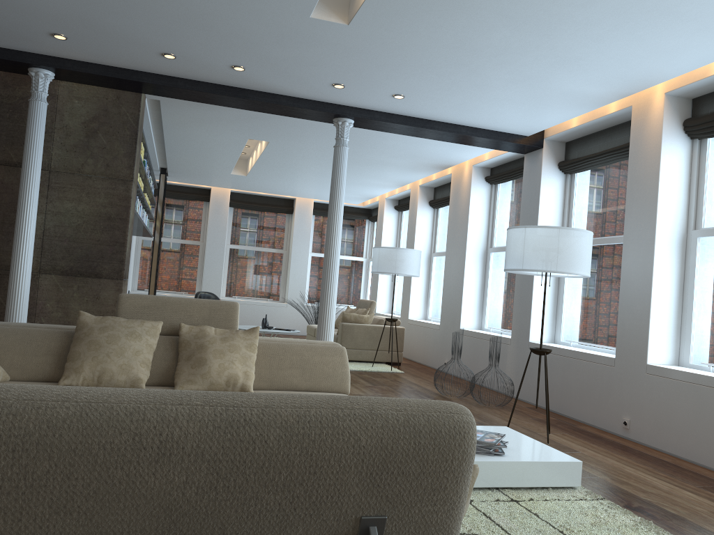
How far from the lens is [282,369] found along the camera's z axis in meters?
4.12

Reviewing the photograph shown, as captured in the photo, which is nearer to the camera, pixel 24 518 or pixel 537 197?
pixel 24 518

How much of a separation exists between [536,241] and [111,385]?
3272mm

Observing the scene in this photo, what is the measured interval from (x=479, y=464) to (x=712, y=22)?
10.4 ft

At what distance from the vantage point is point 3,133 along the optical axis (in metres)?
5.93

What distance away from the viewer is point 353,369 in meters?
8.38

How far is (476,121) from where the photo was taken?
6.61 m

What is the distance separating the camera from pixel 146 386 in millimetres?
3802

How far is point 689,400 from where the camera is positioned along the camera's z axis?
4766 millimetres

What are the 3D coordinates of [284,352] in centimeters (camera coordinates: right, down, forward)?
(-49, 57, 419)

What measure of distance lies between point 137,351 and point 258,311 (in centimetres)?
960

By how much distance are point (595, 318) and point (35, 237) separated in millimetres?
5675

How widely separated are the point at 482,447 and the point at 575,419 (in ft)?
9.30

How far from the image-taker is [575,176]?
7040 mm

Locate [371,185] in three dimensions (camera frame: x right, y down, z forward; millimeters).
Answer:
(258, -1477, 11150)

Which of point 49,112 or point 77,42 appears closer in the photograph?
point 77,42

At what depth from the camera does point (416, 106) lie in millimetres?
6271

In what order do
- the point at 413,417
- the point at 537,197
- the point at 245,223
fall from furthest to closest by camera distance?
the point at 245,223
the point at 537,197
the point at 413,417

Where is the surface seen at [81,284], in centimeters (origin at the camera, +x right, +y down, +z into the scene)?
(-272, 17, 611)

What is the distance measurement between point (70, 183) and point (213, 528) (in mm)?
6059

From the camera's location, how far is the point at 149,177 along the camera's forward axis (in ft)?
30.9

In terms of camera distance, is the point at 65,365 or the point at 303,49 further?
the point at 303,49

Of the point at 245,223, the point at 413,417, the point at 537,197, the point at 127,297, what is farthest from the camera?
the point at 245,223
